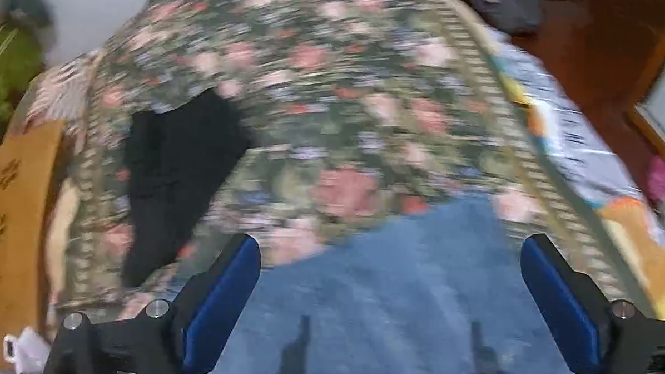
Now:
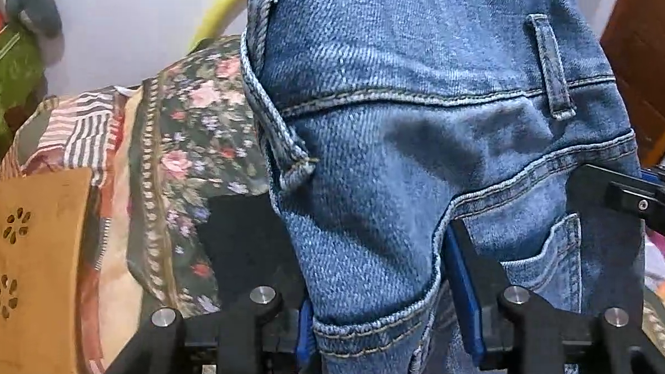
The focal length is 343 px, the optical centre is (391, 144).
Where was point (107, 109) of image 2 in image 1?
[81, 71]
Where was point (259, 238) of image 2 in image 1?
[163, 142]
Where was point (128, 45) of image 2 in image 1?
[112, 18]
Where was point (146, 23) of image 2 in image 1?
out of view
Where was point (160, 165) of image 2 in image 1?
[104, 99]
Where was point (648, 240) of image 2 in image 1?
[601, 144]
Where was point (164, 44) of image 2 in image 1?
hidden
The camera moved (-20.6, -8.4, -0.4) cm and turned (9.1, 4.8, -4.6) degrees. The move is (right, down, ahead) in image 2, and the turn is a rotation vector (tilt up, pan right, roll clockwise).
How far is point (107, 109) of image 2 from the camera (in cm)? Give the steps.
In image 1: (81, 71)
Lens distortion: too large to triangulate
Estimated depth ~ 56.0 cm
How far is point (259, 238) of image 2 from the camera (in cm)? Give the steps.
In image 1: (163, 142)
Lens distortion: too large to triangulate
Estimated depth ~ 39.7 cm
